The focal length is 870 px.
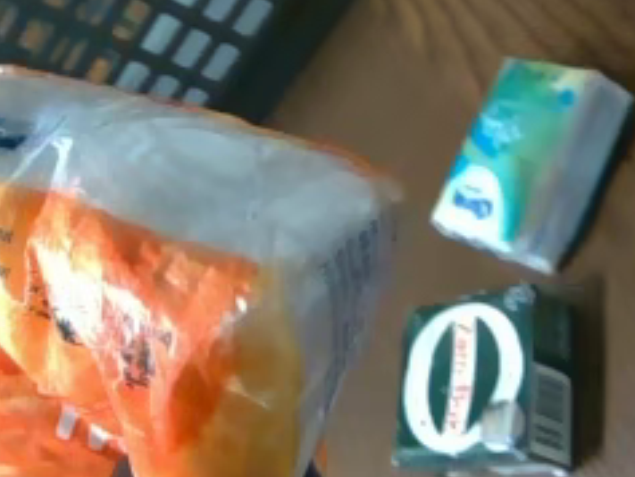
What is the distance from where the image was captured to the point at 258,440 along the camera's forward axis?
0.07 metres

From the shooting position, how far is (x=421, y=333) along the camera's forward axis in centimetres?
35.4

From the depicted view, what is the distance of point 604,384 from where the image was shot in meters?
0.31

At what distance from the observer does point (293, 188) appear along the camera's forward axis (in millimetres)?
84

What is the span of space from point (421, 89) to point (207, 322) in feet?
1.32

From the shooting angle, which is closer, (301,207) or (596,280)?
(301,207)

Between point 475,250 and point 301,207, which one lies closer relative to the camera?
point 301,207

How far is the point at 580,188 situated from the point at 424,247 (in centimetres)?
9.2

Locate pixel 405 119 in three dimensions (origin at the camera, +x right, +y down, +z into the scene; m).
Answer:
(0.044, -0.062, 0.460)

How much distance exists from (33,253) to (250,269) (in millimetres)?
23

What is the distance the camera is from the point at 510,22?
0.42m

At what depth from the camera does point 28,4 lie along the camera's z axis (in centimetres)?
48.0

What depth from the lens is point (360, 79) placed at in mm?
512

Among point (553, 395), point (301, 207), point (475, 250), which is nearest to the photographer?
point (301, 207)

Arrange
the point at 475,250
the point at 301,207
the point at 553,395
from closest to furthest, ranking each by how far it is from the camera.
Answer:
1. the point at 301,207
2. the point at 553,395
3. the point at 475,250

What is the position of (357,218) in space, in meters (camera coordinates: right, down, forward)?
(0.003, -0.002, 0.083)

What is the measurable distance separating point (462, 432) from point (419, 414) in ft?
0.08

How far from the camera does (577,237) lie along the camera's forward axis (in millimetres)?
344

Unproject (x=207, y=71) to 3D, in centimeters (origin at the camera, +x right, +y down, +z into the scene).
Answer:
(-7.1, -10.7, 55.0)

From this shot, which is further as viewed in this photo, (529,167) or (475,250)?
(475,250)

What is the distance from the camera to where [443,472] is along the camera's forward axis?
13.74 inches
